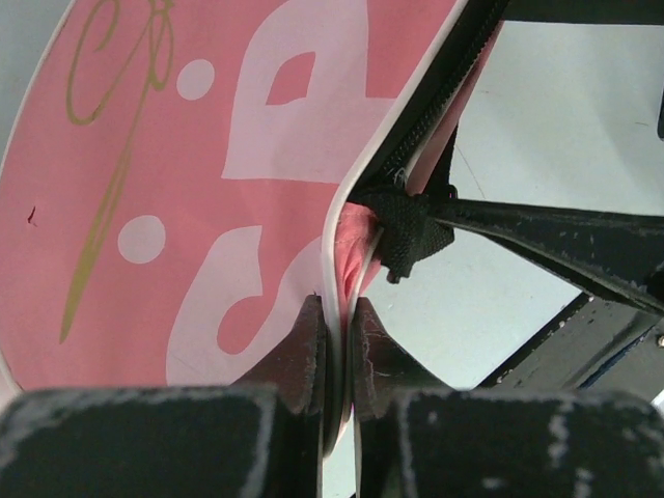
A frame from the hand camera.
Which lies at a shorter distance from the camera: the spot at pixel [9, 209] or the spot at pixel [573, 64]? The spot at pixel [9, 209] is the nearer one.
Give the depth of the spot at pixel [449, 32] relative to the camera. About 11.7 centimeters.
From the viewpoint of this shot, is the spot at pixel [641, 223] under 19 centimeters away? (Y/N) Y.
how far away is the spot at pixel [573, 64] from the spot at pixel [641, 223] approx 28.3 centimeters
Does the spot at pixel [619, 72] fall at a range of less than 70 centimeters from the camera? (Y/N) Y.
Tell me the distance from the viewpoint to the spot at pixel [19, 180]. The camera is 22.9 centimeters from the spot at pixel [19, 180].
